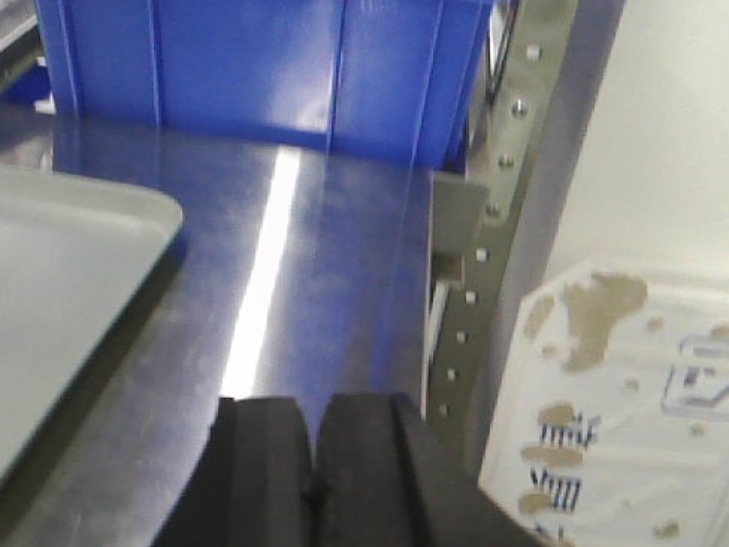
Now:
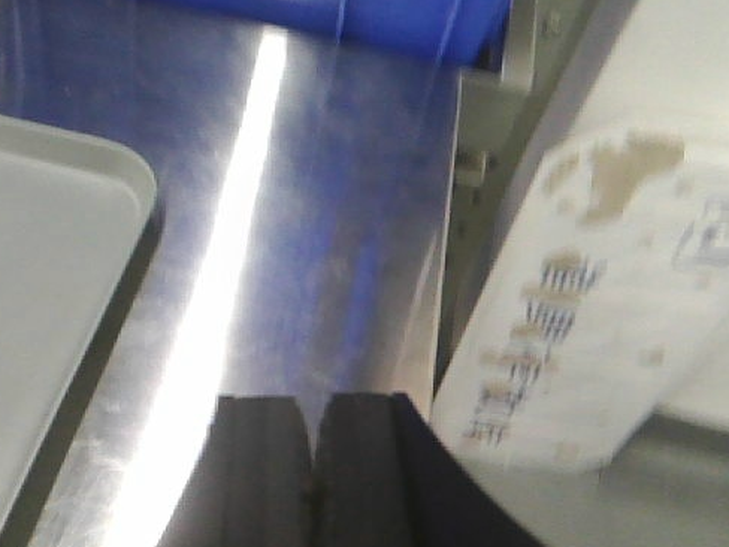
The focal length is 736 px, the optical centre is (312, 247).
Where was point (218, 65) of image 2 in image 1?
[230, 165]
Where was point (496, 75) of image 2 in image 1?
[461, 176]
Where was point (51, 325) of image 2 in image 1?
[91, 305]
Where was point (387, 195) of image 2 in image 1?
[378, 237]
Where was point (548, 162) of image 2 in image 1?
[526, 303]
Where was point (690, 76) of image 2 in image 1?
[637, 219]
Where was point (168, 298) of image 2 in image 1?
[192, 293]
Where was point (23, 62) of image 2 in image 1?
[68, 160]
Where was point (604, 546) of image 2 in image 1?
out of view
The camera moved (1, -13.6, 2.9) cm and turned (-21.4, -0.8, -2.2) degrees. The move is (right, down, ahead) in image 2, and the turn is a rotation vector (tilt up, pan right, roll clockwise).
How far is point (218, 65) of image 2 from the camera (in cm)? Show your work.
In image 1: (230, 165)
Lens distortion: small
Without the rotation = (230, 165) rotated by (21.4, 0.8, 2.2) degrees = (240, -143)
Parallax in y = -143 - 65 = -208 px
Pixels from centre = -143 - 247 = -390 px
Depth = (focal length * move down - pixels from centre * move ahead) / parallax = (736 * (-13.6) - (-390) * 2.9) / (-208) = (-10009.6 - (-1131)) / (-208) = -8878.6 / (-208) = 42.7 cm
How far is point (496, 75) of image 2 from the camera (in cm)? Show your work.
In image 1: (461, 176)
Lens distortion: small
Without the rotation = (461, 176) rotated by (21.4, 0.8, 2.2) degrees = (498, -120)
Parallax in y = -120 - 75 = -195 px
Pixels from centre = -120 - 247 = -367 px
Depth = (focal length * move down - pixels from centre * move ahead) / parallax = (736 * (-13.6) - (-367) * 2.9) / (-195) = (-10009.6 - (-1064.3)) / (-195) = -8945.3 / (-195) = 45.9 cm
